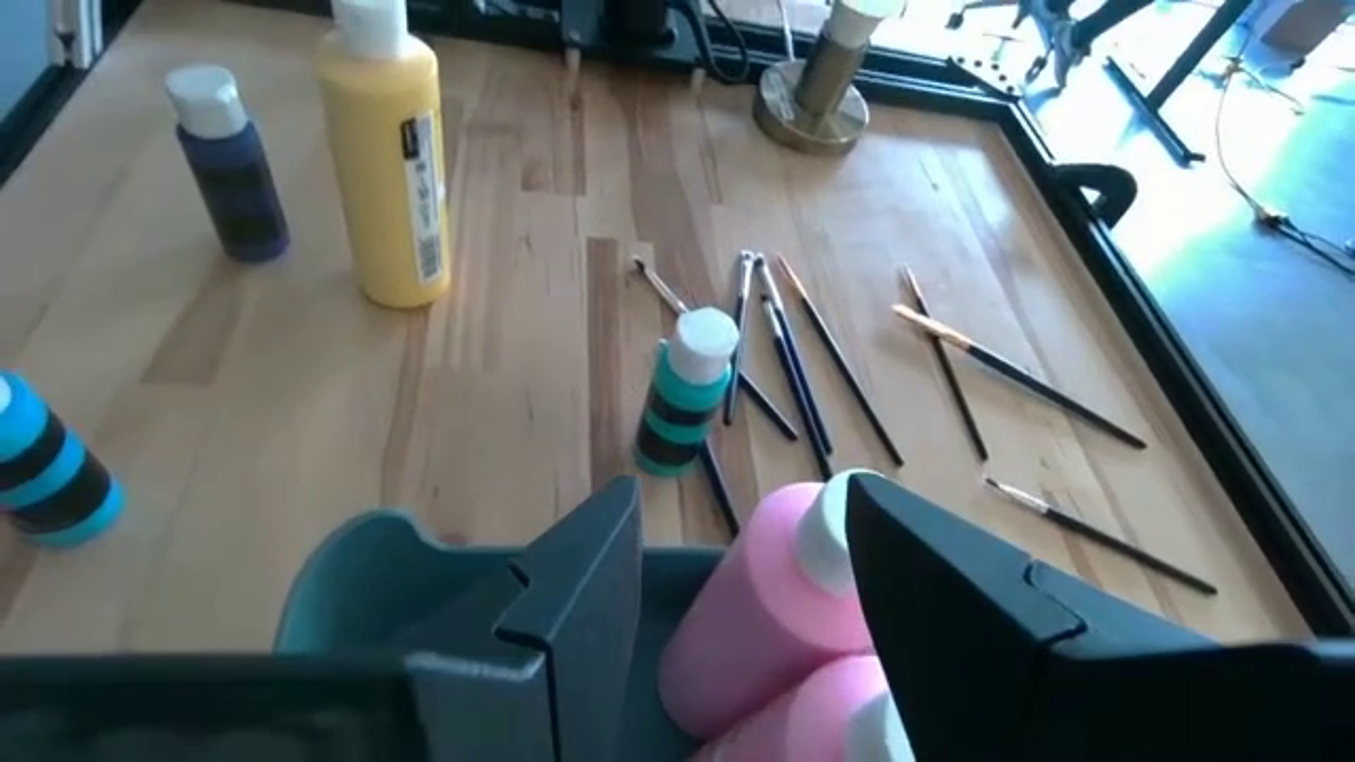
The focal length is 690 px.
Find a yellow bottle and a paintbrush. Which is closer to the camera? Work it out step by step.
Yellow bottle: pixel (373, 62), depth ≈ 27.7 cm
Paintbrush: pixel (934, 327), depth ≈ 46.0 cm
Compare the depths: 27.7 < 46.0
Closer: yellow bottle
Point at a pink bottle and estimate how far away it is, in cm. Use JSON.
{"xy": [773, 621], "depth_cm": 17.9}
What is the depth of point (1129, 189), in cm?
59.0
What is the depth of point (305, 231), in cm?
39.8
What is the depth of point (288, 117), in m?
0.452
